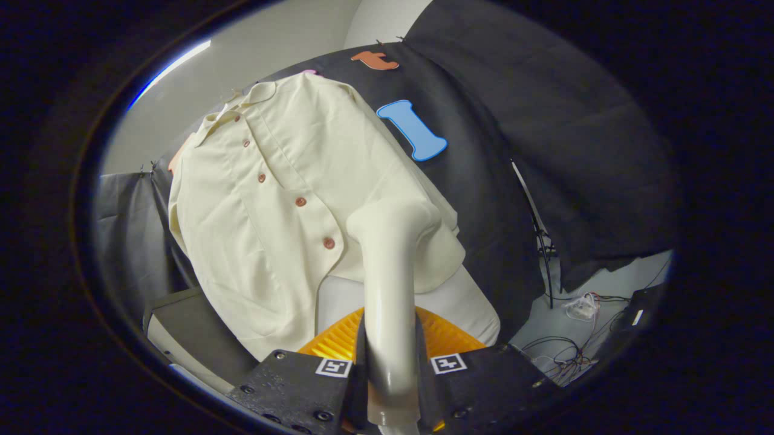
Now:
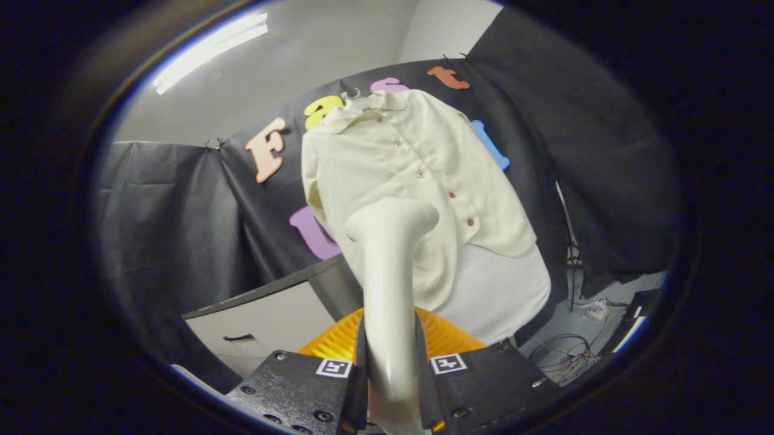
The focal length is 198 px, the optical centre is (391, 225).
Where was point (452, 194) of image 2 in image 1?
[301, 201]
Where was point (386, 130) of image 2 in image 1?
[239, 129]
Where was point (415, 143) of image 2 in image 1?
[266, 137]
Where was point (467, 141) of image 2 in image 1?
[339, 117]
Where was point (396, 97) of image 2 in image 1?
[270, 87]
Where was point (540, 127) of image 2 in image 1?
[486, 102]
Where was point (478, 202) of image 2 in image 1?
[343, 208]
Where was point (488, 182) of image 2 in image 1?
[368, 171]
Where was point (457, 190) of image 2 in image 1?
[312, 192]
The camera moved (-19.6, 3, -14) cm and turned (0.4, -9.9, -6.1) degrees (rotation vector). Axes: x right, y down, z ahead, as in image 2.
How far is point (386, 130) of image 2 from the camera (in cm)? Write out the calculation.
Match in image 1: (239, 129)
Lens distortion: too large to triangulate
Depth by eye ≈ 42.3 cm
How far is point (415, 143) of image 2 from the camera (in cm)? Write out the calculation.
Match in image 1: (266, 137)
Lens distortion: too large to triangulate
Depth by eye ≈ 41.9 cm
